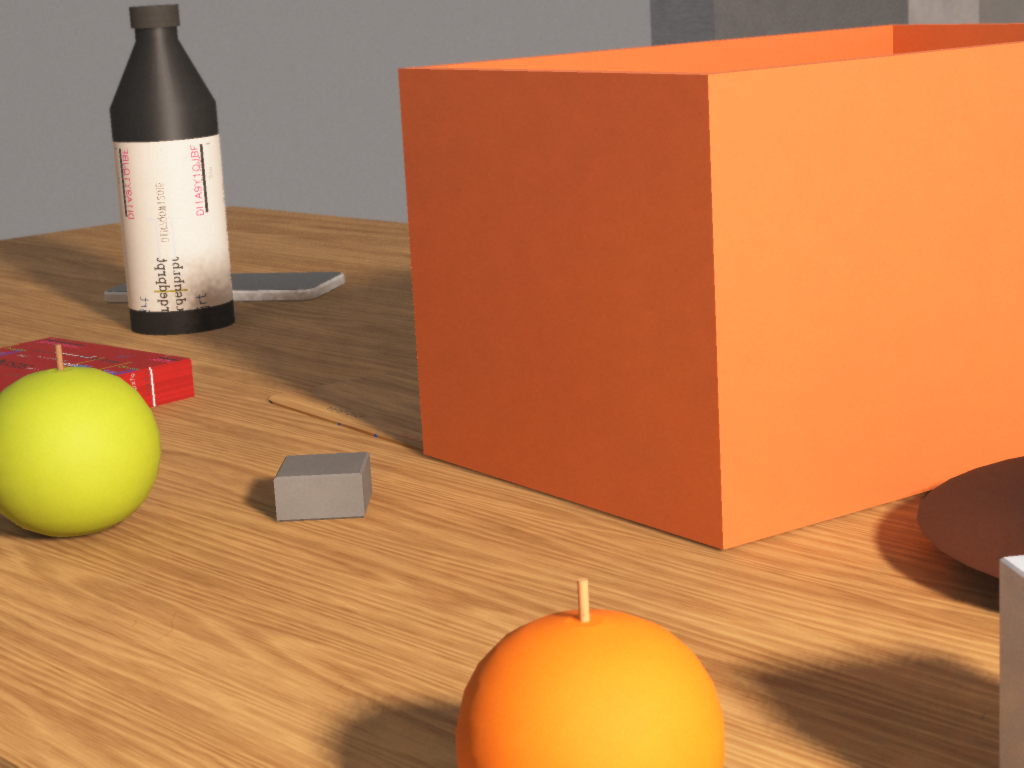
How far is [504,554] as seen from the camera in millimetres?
704

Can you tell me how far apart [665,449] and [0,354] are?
0.472m

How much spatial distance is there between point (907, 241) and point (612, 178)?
11.6 cm

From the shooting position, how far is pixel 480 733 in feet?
1.442

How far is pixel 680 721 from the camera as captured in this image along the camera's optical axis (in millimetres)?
434

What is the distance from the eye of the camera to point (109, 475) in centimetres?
73.2

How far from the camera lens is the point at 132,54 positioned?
1.169 m

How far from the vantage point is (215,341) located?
1.153 m

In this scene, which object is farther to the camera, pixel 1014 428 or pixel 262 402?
pixel 262 402

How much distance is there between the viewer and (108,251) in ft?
5.164

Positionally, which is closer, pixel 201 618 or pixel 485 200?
pixel 201 618

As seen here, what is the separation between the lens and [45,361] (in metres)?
1.011

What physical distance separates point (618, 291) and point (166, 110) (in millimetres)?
521

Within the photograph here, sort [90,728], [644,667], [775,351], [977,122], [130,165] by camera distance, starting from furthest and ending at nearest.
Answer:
[130,165] > [977,122] > [775,351] > [90,728] > [644,667]

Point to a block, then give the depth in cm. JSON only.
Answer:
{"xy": [323, 486], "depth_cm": 75.8}

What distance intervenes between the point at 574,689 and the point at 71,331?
84.3 centimetres

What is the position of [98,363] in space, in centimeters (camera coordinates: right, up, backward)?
(-21.6, 1.1, -99.8)

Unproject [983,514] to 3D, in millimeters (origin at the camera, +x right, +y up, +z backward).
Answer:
(169, -47, -682)
